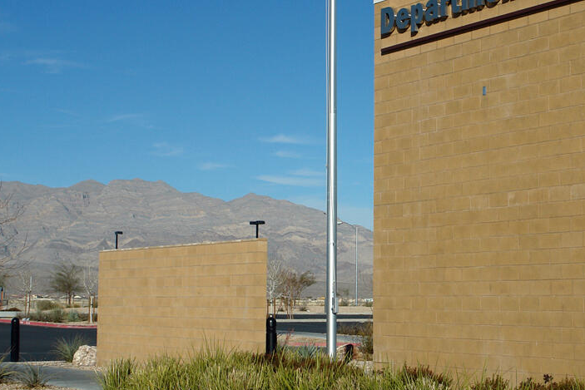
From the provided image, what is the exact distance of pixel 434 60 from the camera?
734 inches

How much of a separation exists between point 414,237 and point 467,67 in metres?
3.32

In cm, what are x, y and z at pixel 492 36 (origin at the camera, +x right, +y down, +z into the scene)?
(352, -281, 1738)

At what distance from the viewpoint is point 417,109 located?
1896 cm

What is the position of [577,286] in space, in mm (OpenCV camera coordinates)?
(4453, 1435, 15315)

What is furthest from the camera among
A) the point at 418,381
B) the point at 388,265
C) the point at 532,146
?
the point at 388,265

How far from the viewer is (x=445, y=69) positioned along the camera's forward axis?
18391 millimetres

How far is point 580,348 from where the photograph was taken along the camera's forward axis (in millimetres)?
15196

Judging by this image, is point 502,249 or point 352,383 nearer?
point 352,383

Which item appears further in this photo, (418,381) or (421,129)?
(421,129)

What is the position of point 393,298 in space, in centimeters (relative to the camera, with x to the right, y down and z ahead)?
(193, 197, 1905)

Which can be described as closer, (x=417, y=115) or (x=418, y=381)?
(x=418, y=381)

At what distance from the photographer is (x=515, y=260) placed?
16.5 metres

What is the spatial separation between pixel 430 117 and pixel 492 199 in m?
2.36

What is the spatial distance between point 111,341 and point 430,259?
10953 mm

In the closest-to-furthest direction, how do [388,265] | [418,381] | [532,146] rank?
[418,381]
[532,146]
[388,265]

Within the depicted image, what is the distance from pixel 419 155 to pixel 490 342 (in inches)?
155

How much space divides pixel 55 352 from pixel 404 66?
18.2 m

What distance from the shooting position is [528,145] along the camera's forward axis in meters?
16.4

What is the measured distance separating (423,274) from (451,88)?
348 cm

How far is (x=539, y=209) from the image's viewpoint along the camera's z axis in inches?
633

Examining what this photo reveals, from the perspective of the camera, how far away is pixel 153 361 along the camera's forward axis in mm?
17117

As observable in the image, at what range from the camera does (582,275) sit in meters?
15.3
